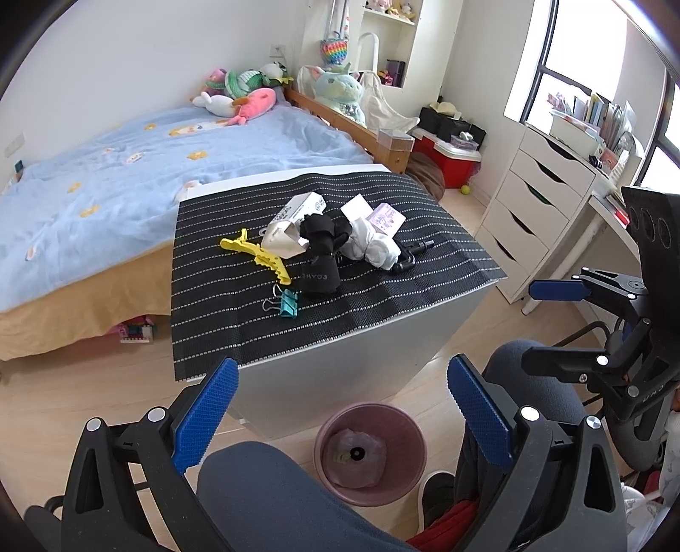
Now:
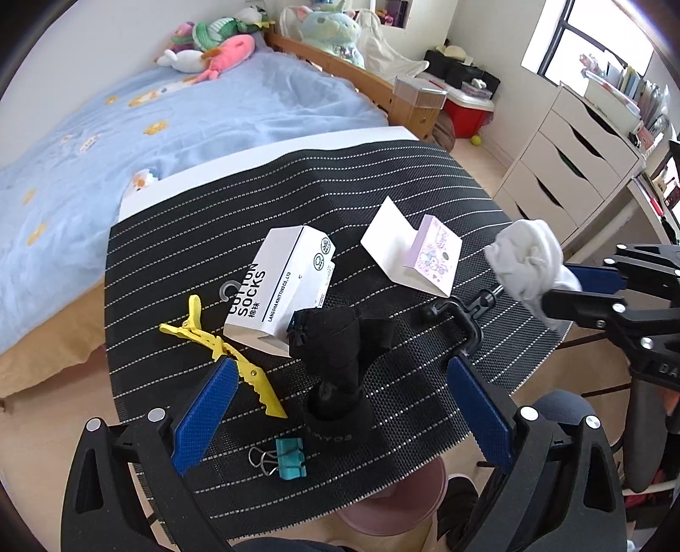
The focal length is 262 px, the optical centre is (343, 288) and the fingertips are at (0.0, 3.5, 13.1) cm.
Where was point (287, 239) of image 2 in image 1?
[301, 198]
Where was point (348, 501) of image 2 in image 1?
[321, 338]
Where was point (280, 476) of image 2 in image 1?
[280, 314]
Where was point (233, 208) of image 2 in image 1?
[266, 198]
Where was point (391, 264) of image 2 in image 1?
[356, 220]
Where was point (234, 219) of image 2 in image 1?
[266, 203]
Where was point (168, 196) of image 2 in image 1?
[222, 190]
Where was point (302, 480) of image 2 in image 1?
[293, 320]
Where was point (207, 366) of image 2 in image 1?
[249, 262]
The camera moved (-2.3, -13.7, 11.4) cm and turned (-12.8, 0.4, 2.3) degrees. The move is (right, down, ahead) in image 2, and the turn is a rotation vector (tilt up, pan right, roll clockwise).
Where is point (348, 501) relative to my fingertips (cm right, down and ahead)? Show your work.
In image 1: (321, 338)
Lens distortion: too large to triangulate
Estimated depth ≈ 12.2 cm
Right of the camera ≈ 0.3 cm
Down from the camera ≈ 13.2 cm
Offset = (right, down, depth) - fingertips = (0.3, 13.2, 12.2) - (0.0, 3.5, 13.1) = (0.3, 9.7, -0.9) cm
If I closed now, would that point be between the fingertips? no
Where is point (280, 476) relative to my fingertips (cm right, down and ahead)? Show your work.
In image 1: (280, 314)
Lens distortion: too large to triangulate
Estimated depth ≈ 12.0 cm
Right of the camera ≈ -3.6 cm
Down from the camera ≈ 10.9 cm
Offset = (right, down, depth) - fingertips = (-3.6, 10.9, 12.0) - (0.0, 3.5, 13.1) = (-3.6, 7.4, -1.1) cm
If I closed now, would that point be between the fingertips? no
